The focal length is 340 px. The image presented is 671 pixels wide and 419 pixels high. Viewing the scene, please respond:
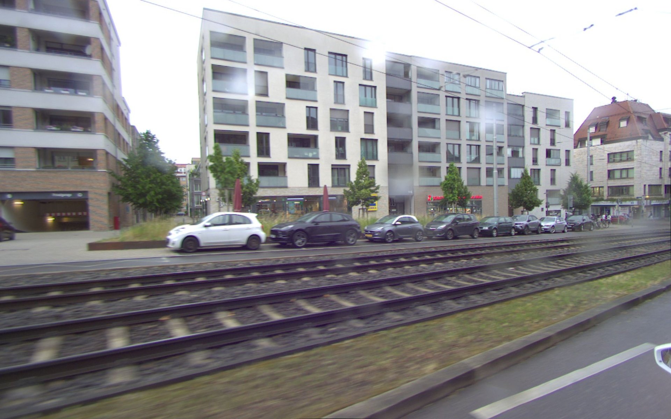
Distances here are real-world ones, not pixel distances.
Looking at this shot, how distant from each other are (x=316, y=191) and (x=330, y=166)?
10.9 ft

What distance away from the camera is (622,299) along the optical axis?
5.89 metres

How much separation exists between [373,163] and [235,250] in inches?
1081

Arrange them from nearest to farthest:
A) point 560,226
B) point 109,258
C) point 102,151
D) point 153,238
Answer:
point 109,258
point 153,238
point 102,151
point 560,226

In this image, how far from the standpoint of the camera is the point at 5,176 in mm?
25625

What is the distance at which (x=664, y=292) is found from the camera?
6898 mm

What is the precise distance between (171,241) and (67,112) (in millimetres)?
24579

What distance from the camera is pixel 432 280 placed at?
790 cm

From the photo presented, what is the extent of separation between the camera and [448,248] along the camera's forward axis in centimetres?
1356

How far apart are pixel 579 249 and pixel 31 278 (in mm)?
18077

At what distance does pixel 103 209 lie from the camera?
2827 centimetres

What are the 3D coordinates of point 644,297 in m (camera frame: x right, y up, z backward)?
(5.60, -1.50, -6.28)

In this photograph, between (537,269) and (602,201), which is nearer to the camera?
(537,269)

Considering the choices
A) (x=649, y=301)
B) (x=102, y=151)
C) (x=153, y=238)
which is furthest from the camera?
(x=102, y=151)

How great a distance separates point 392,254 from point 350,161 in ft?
88.1

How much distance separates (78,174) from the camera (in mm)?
27565

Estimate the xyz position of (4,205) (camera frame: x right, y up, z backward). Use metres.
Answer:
(-25.81, 0.50, -26.59)

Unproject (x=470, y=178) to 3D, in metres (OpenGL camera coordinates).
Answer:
(17.46, 4.19, -45.49)

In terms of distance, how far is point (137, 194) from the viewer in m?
30.5

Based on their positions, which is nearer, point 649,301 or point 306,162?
point 649,301

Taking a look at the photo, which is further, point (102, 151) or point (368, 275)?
point (102, 151)

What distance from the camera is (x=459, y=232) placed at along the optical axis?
21.7 meters

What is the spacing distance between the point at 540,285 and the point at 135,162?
32.8 metres
